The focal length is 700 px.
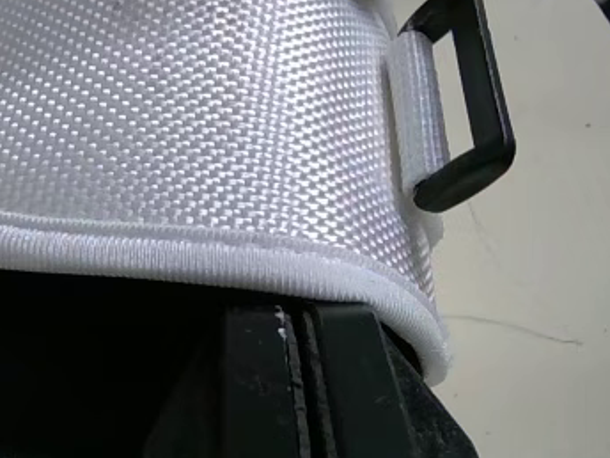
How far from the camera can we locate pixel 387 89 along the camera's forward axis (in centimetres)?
11.6

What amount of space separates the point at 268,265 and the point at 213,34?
0.119 ft

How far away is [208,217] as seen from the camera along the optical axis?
0.263 ft

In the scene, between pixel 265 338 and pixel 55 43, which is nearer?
pixel 265 338

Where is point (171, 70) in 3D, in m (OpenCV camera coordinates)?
(-0.018, -0.021, 0.093)

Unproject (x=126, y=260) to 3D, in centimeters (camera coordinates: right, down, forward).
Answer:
(-2.0, 0.4, 7.9)

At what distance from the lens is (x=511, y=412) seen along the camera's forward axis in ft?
0.382

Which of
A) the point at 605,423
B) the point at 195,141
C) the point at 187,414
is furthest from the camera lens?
the point at 605,423

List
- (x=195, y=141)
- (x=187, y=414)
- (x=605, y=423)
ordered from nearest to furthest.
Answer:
(x=187, y=414)
(x=195, y=141)
(x=605, y=423)

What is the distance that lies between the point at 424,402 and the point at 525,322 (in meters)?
0.066

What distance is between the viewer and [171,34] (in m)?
0.095

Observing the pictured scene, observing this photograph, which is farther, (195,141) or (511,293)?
(511,293)

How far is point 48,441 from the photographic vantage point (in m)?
0.097

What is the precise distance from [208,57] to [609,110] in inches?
4.95

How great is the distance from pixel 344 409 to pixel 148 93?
50 millimetres

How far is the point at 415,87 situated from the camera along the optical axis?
0.372 ft

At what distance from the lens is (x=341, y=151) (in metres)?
0.097

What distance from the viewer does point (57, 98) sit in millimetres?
92

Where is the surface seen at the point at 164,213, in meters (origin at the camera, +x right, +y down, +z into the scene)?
(-0.016, -0.002, 0.080)

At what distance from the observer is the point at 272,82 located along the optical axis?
0.095 m

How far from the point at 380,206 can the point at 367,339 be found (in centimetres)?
3.0

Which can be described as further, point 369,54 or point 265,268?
point 369,54
